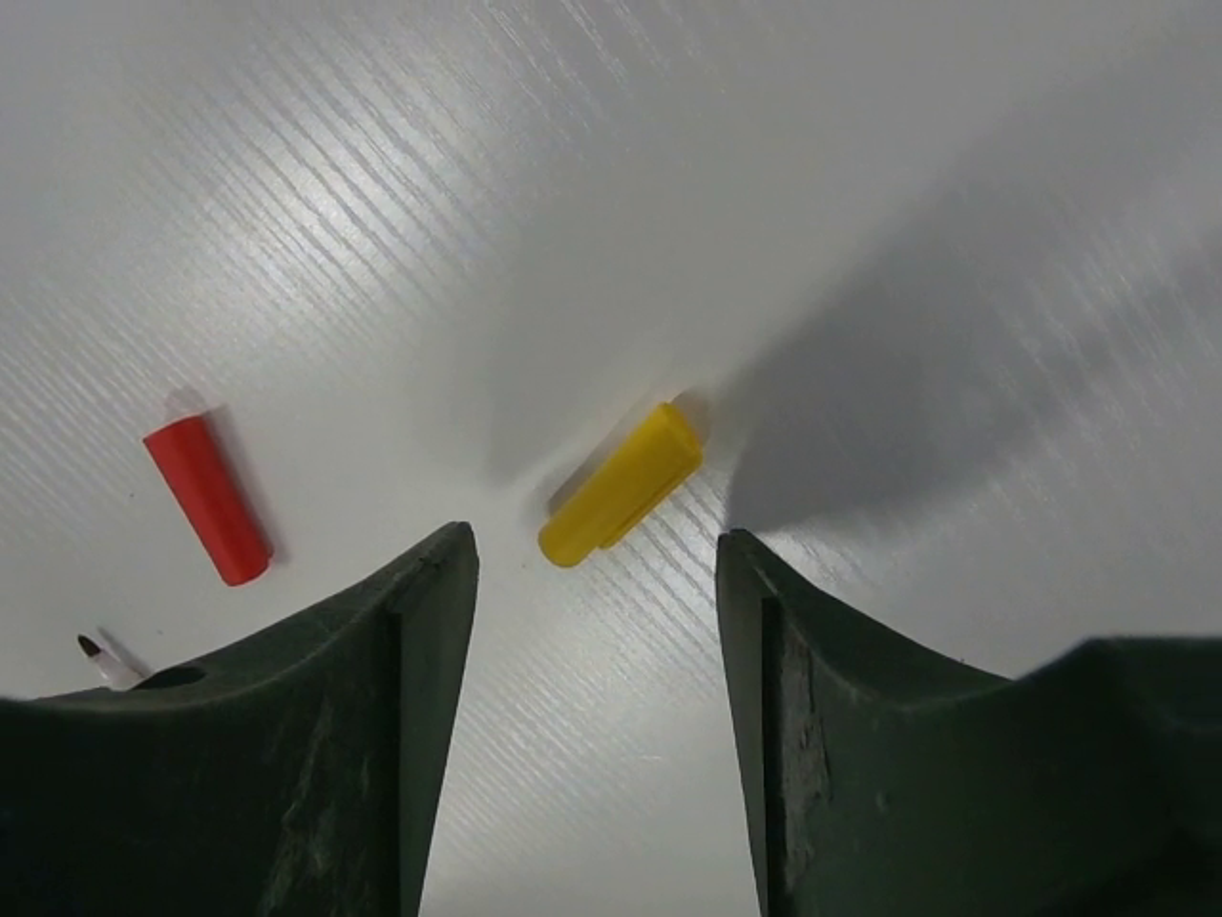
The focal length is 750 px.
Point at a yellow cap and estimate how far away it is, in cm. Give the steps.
Pixel: (659, 453)
Endpoints: (597, 468), (644, 515)
Apparent size = √((644 − 597)² + (515 − 468)²) = 66 px
True size ≈ 1.3 cm
Distance = focal length × true size ÷ apparent size = 750 × 1.3 ÷ 66 = 14.8 cm
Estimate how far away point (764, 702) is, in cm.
10.2
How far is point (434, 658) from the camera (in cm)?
12.2
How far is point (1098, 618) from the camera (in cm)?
14.8
